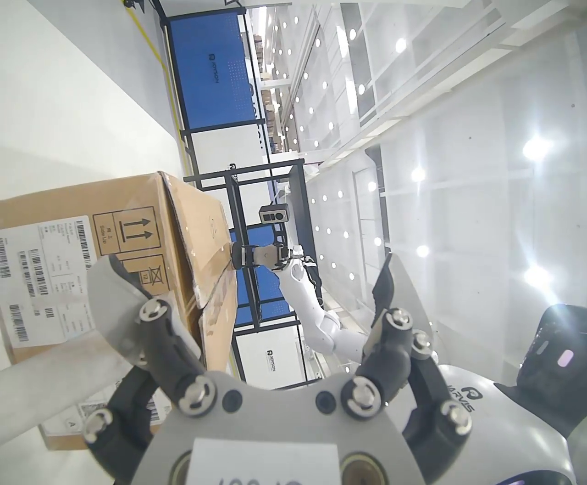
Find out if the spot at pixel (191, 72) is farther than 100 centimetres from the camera yep
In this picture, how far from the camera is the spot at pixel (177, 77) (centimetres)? 278.8 centimetres
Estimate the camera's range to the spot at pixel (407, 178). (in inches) 168.1 inches
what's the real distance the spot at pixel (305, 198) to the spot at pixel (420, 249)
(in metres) 4.238 metres
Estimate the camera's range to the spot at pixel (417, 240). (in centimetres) 434.1 centimetres
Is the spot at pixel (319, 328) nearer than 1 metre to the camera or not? yep
